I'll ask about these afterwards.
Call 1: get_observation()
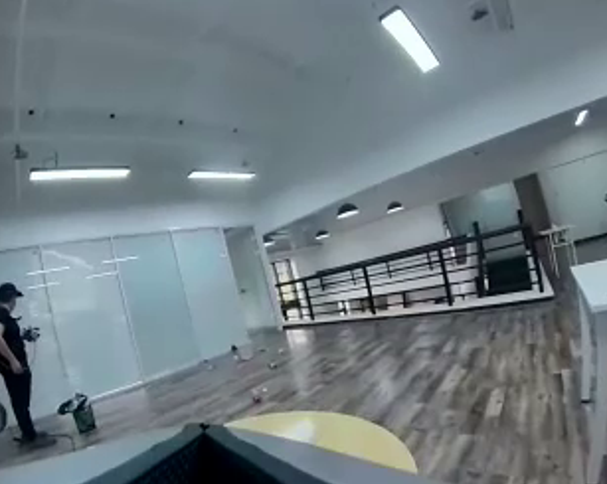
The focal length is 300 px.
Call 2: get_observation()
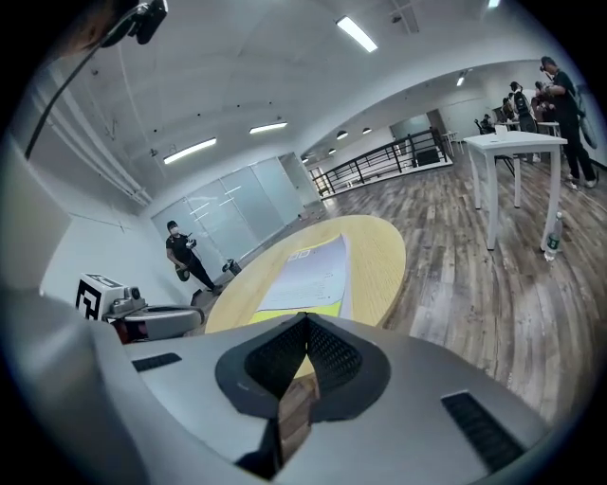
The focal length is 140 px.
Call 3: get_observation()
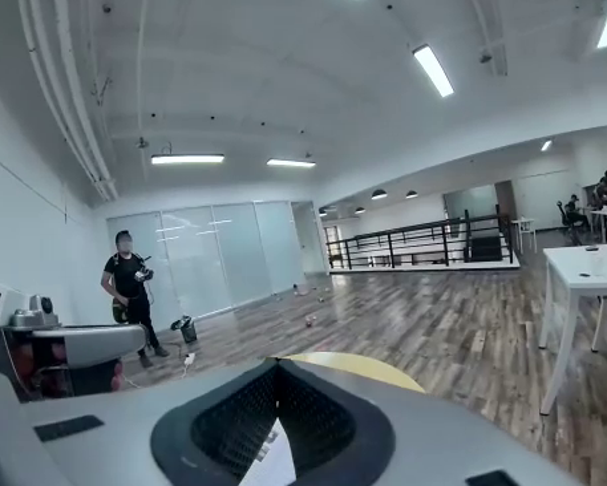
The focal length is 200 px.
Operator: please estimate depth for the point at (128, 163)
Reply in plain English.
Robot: About 9.9 feet from the camera.
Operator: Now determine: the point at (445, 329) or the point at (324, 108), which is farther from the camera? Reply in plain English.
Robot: the point at (324, 108)
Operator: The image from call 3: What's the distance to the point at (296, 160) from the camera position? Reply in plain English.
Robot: The depth is 13.9 feet.
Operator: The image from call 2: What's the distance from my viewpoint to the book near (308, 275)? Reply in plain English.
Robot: I'd estimate 1.0 feet.
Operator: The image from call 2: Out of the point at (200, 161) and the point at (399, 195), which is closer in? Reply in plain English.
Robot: the point at (399, 195)
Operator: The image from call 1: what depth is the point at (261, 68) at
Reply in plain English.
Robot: The point at (261, 68) sits about 12.0 feet away.
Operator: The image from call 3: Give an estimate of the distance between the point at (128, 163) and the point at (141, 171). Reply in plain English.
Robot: My estimate is 1.1 feet.
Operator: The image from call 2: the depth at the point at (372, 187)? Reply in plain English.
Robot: That's 12.5 feet.
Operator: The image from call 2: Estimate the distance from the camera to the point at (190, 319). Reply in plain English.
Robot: 0.5 feet.
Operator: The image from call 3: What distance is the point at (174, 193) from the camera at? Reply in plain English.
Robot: Roughly 11.9 feet from the viewpoint.
